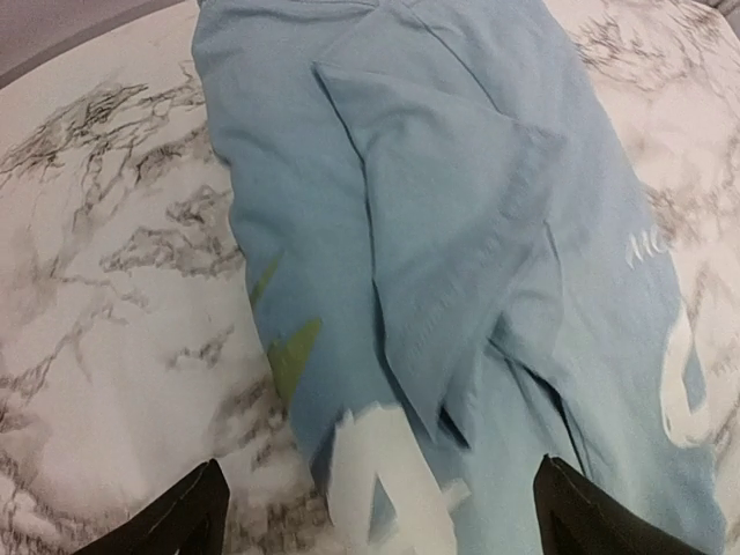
Which object, point (x=91, y=227) or point (x=577, y=69), has more distance to the camera?
[1] point (x=577, y=69)
[2] point (x=91, y=227)
1
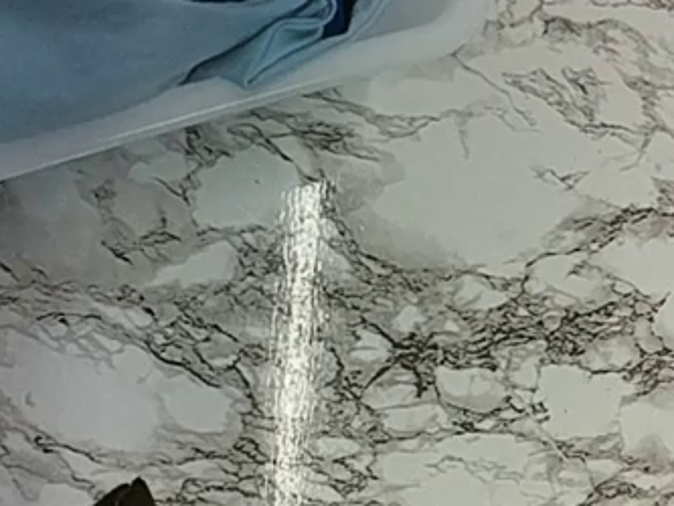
Which object, point (x=642, y=114) or point (x=407, y=444), has more distance to the camera?
[1] point (x=642, y=114)
[2] point (x=407, y=444)
1
